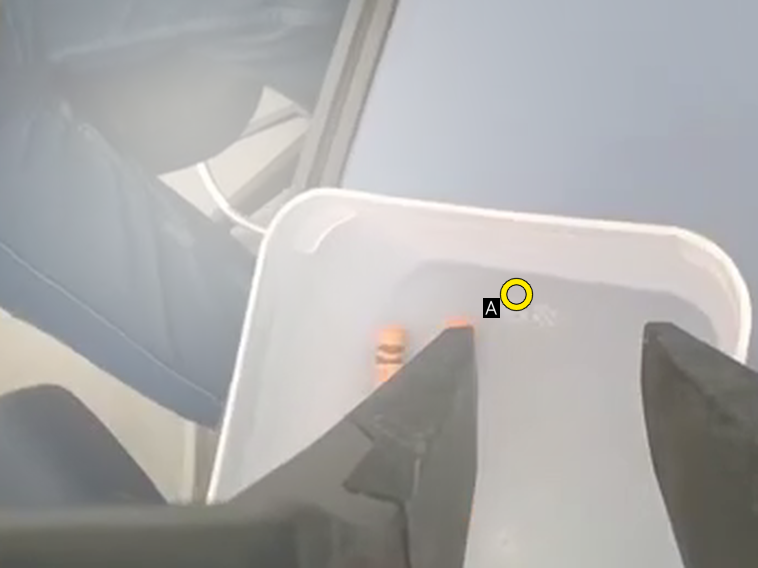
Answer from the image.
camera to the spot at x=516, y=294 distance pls About 233 mm.
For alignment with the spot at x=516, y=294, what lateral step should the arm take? Left: 2 mm.
